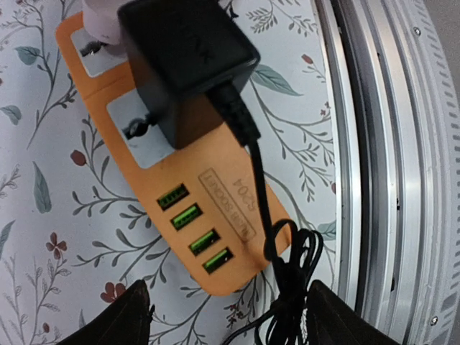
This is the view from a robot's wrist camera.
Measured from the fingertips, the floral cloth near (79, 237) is 9.0 centimetres away.
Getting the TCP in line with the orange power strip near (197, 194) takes 1.3 centimetres to the left and 3.7 centimetres up.
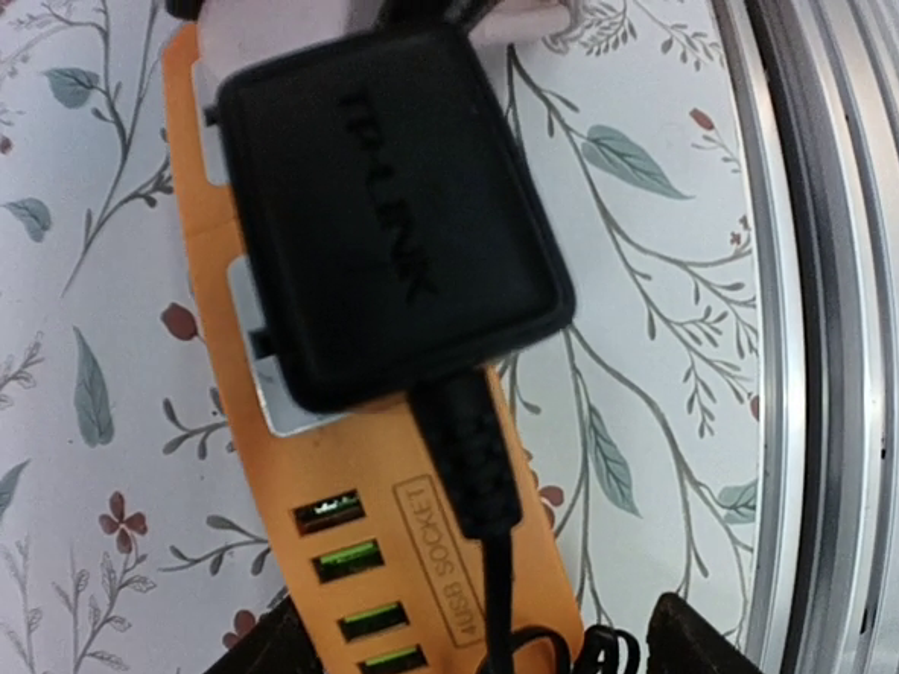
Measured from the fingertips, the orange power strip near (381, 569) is 2.5 centimetres away.
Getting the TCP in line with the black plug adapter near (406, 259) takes 0.6 centimetres to the left and 7.7 centimetres up.
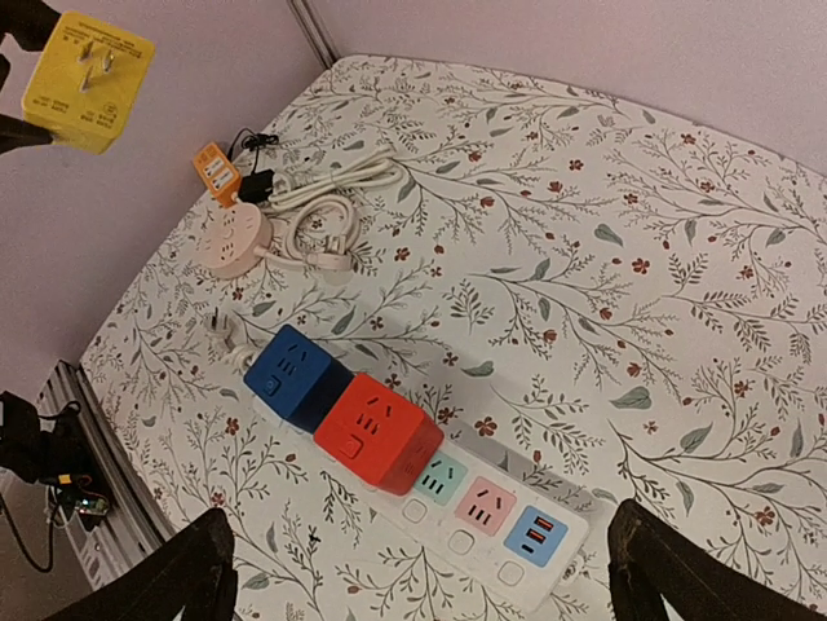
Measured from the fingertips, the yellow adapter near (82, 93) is 24.4 centimetres away.
